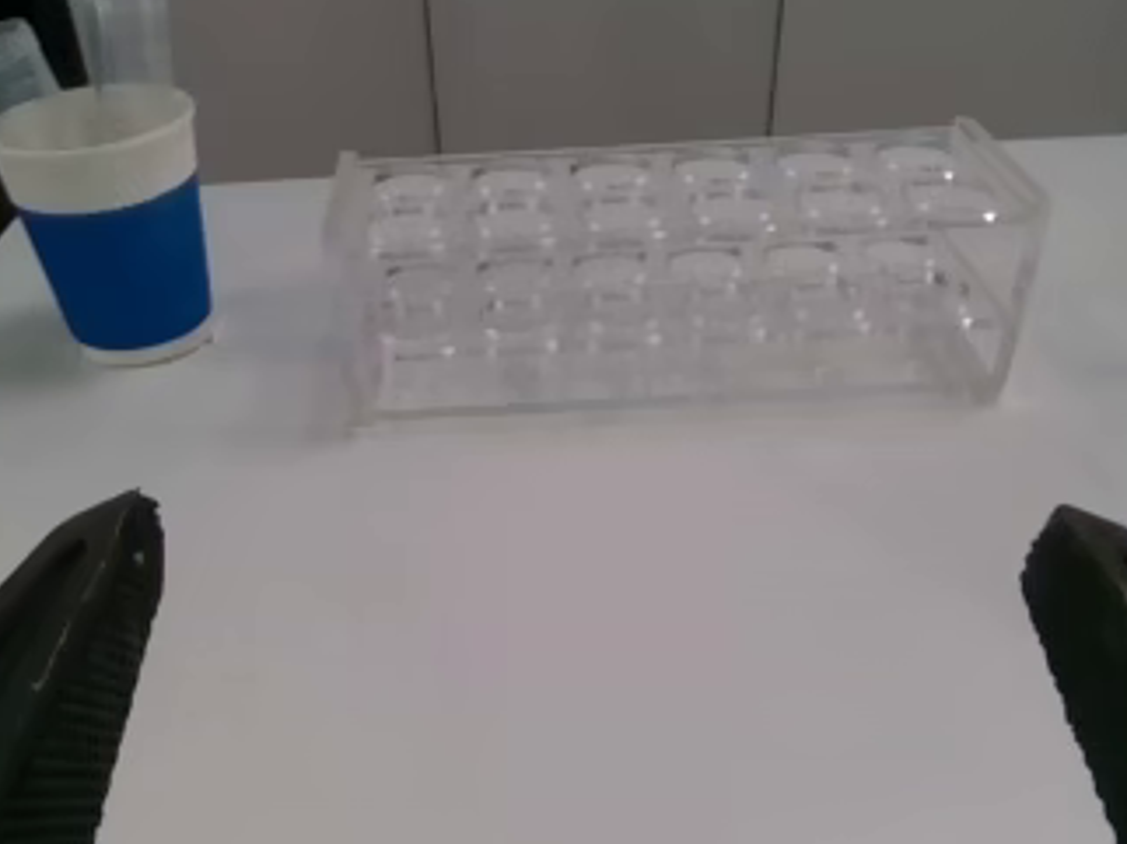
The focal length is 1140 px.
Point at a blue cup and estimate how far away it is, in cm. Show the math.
Pixel: (92, 131)
Opposite edges: (83, 88), (112, 363)
Span in pixels = sqrt((112 - 83)**2 + (363 - 88)**2) = 277 px
Real span ~ 10.5 cm
Distance = focal length * real span / span in pixels = 1140 * 10.5 / 277 = 43.2 cm
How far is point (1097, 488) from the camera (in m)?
0.363
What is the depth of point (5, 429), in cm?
43.3
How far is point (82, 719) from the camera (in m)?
0.097
